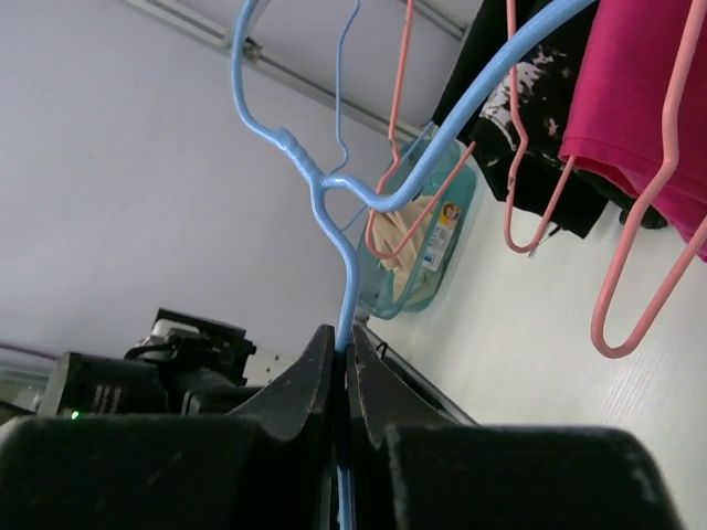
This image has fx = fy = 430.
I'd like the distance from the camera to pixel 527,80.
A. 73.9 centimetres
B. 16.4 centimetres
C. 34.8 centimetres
C
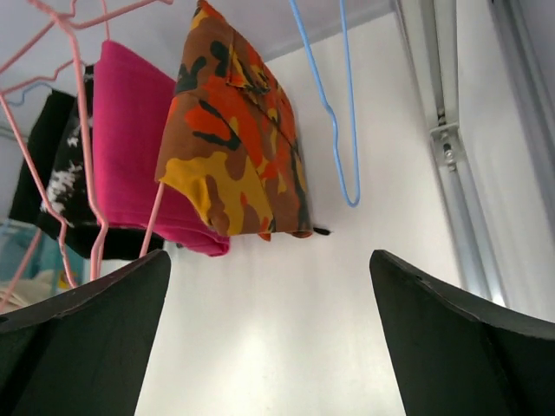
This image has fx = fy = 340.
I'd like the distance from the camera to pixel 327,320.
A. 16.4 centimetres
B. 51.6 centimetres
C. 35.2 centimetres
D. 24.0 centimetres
B
